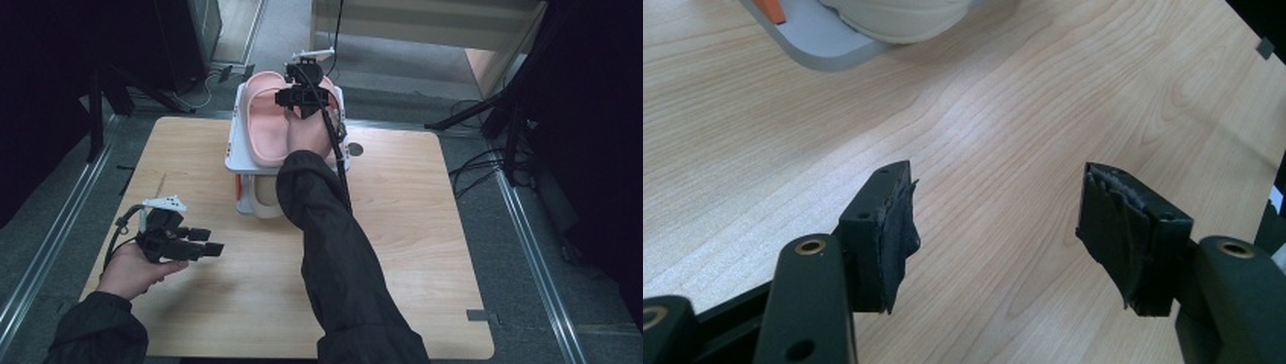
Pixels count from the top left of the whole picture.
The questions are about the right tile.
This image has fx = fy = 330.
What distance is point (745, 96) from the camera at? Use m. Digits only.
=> 0.165
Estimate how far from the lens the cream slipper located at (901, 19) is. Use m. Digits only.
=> 0.176
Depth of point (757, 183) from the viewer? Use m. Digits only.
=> 0.153
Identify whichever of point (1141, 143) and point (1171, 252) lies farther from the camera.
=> point (1141, 143)
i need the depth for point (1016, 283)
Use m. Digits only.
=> 0.183
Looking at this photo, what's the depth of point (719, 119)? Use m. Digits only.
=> 0.157
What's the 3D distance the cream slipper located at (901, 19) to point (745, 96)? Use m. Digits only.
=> 0.089
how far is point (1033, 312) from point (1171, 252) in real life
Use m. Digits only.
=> 0.122
